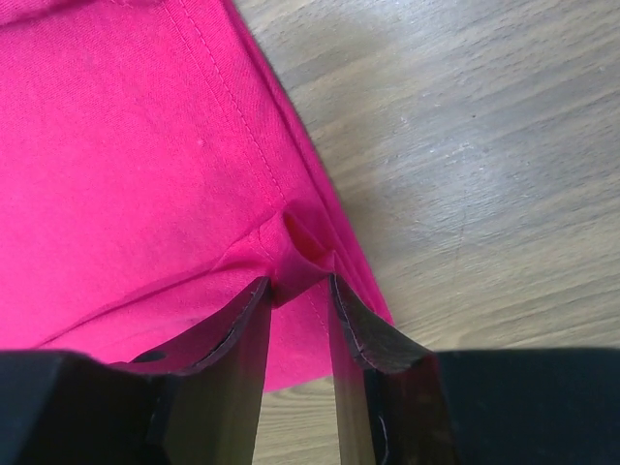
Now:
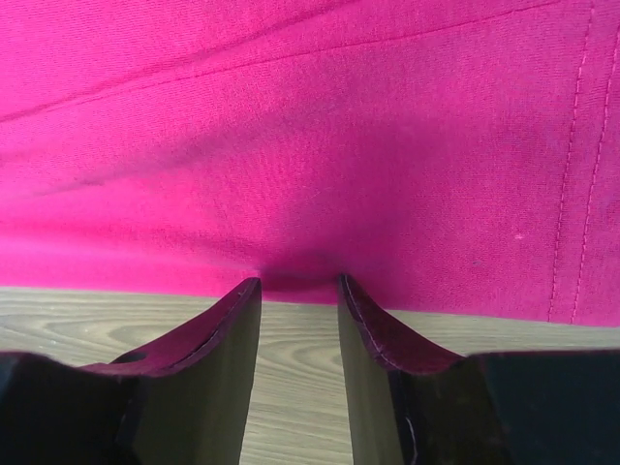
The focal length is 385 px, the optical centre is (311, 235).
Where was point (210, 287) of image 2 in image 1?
hidden
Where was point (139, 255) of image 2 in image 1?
hidden
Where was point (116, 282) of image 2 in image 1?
hidden
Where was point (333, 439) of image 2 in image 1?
out of view
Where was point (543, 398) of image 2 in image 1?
on the gripper
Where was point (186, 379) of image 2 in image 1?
on the gripper
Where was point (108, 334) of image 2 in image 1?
hidden
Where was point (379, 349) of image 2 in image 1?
on the gripper
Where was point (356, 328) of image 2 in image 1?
on the gripper
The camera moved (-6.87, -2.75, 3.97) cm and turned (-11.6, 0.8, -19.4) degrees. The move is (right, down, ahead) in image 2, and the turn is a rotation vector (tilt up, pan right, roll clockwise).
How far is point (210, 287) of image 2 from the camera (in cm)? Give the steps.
Match in image 1: hidden, so can't triangulate
Depth ≈ 16.8 cm
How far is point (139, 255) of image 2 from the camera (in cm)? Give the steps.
Match in image 1: hidden, so can't triangulate
Depth ≈ 16.6 cm
